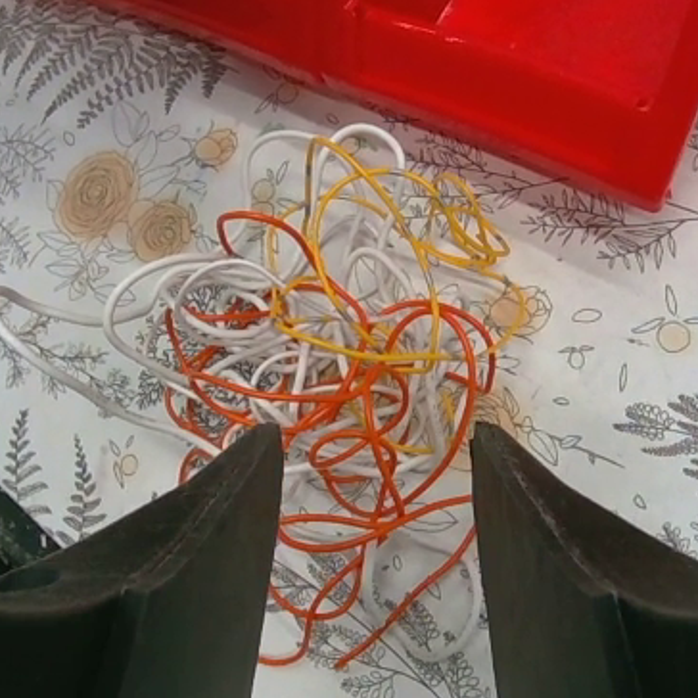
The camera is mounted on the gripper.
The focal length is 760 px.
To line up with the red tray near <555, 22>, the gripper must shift right.
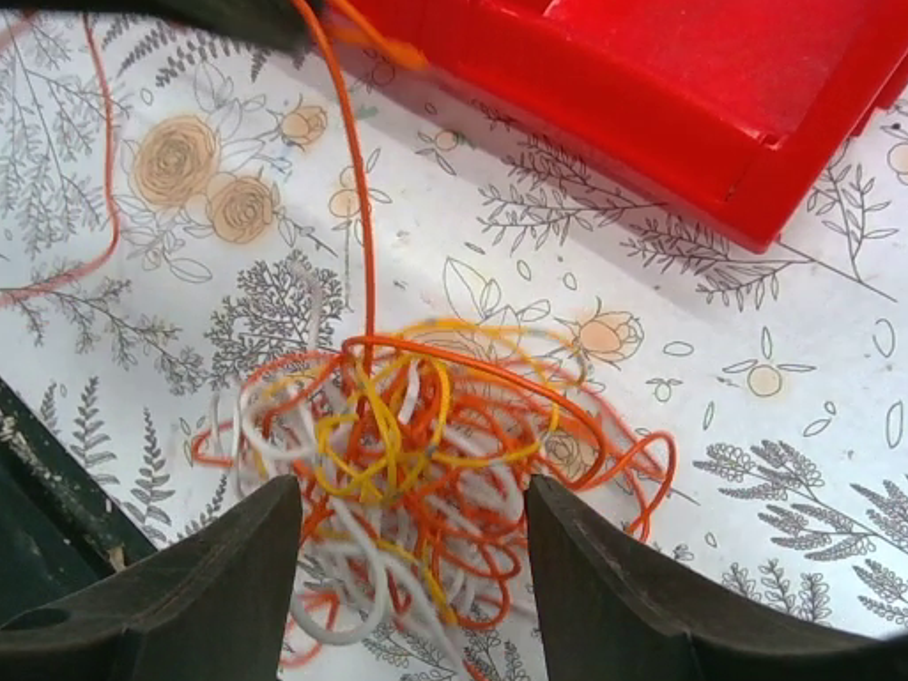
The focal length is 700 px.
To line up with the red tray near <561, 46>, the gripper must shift right.
